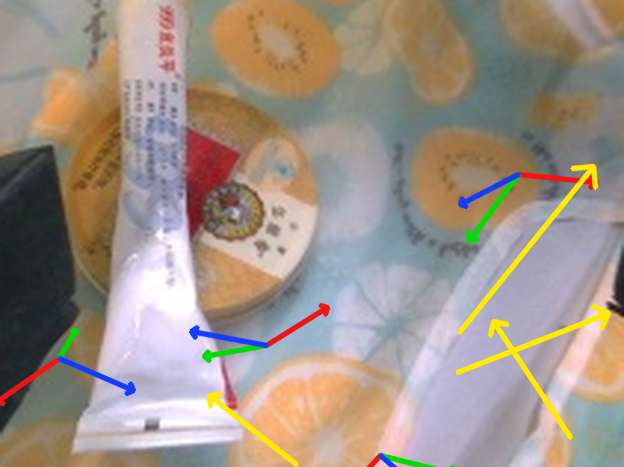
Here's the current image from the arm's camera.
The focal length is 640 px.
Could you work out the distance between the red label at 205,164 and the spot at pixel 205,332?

5.7 centimetres

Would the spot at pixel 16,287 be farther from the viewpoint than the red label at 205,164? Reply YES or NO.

NO

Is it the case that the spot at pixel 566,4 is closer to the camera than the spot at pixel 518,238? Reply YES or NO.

YES

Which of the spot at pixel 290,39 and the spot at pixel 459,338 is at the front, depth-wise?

the spot at pixel 459,338

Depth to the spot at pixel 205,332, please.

14.6 centimetres

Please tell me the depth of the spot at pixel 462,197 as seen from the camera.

22.4 centimetres

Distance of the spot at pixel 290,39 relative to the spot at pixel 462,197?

8.7 centimetres

